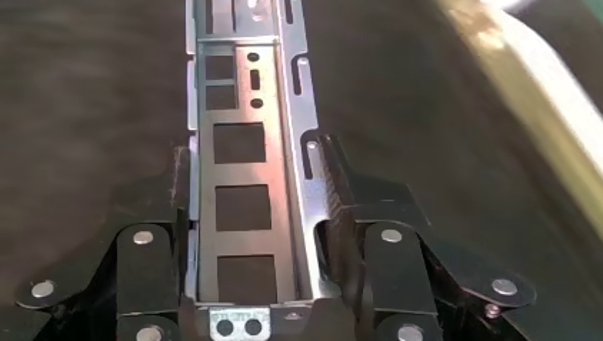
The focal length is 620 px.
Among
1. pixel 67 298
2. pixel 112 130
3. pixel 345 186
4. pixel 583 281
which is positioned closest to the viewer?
pixel 67 298

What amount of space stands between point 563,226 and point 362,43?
0.455ft

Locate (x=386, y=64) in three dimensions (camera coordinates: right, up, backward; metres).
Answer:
(0.043, 0.056, -0.334)

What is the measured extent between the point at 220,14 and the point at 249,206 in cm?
6.2

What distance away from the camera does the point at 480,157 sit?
1.087 feet

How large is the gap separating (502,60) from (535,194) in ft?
0.288

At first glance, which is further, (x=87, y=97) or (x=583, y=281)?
(x=583, y=281)

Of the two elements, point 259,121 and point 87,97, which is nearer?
point 259,121

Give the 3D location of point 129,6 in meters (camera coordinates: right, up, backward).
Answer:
(-0.077, 0.073, -0.268)

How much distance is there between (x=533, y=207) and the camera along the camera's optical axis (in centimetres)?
33.2

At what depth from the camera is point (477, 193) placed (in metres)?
0.317

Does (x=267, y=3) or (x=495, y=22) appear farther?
(x=495, y=22)

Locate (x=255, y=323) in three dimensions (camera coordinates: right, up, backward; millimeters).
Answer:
(-11, -34, -139)

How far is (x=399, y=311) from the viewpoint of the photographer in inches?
4.04

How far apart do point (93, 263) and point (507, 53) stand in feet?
1.075

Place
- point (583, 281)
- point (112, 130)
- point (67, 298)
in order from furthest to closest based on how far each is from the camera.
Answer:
point (583, 281) → point (112, 130) → point (67, 298)

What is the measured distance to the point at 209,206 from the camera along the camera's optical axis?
0.506 ft

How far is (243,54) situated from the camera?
177 millimetres

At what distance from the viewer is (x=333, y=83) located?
30.8 centimetres

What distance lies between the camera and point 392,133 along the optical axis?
1.016 feet

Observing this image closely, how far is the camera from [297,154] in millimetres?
158

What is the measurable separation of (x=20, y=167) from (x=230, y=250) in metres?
0.105

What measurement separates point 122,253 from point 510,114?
290mm
